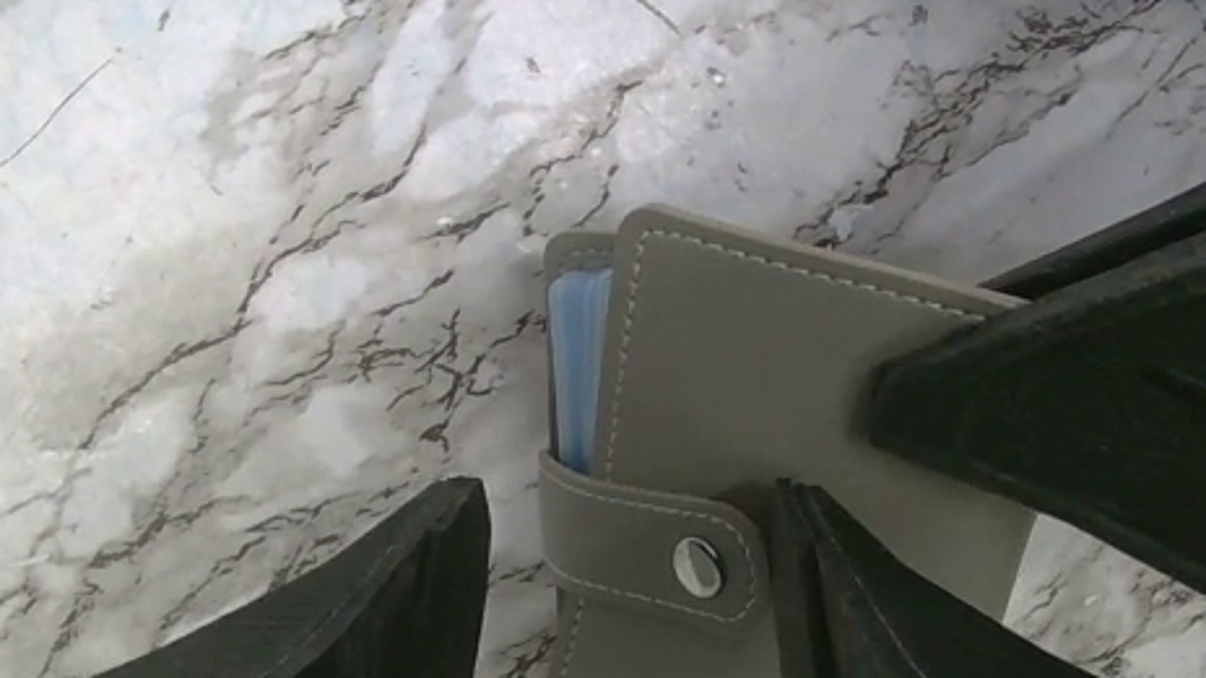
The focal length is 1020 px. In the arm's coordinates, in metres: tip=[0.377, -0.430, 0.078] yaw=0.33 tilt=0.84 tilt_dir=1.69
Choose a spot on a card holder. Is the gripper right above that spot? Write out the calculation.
Card holder: at (744, 341)
Where the gripper would land: (612, 492)
Error right in the picture: about 0.017 m
Error up in the picture: about 0.024 m
Picture right, in the arm's axes = (cos(yaw), sin(yaw)) = (cos(0.33), sin(0.33)) = (0.946, 0.324)
Picture up, in the arm's axes = (-sin(yaw), cos(yaw)) = (-0.324, 0.946)
Move = error right * picture right + error up * picture up = 0.017 * (0.946, 0.324) + 0.024 * (-0.324, 0.946) = (0.008, 0.028) m
New position = tip + move = (0.377, -0.430) + (0.008, 0.028) = (0.385, -0.402) m
Distance to move = sqrt(0.008^2 + 0.028^2) = 0.029 m
Lined up (within 0.02 m)? 0.029 >= 0.02, so no
